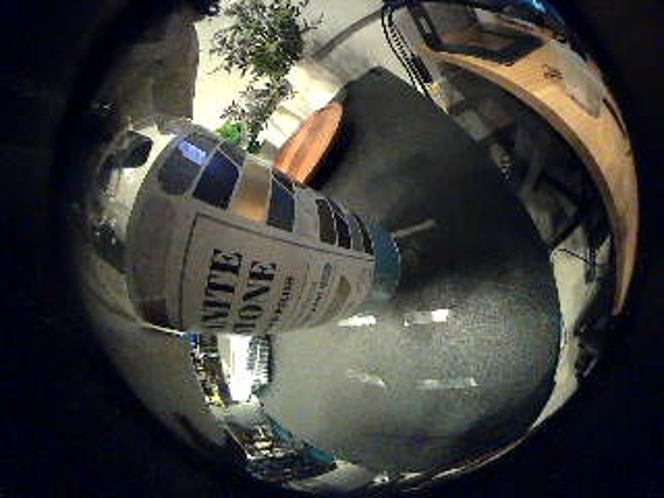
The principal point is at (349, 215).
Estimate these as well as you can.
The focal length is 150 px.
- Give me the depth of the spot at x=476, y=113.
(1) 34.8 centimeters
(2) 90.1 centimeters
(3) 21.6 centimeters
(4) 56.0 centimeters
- (4)
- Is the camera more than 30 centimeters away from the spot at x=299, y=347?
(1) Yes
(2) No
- (2)
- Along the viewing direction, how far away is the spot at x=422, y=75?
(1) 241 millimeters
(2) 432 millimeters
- (1)
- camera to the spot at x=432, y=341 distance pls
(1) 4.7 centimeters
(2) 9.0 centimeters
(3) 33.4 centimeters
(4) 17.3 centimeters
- (2)
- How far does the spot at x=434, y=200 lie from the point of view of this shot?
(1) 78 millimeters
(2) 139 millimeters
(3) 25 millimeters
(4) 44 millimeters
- (2)
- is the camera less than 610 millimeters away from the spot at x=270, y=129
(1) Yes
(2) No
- (1)
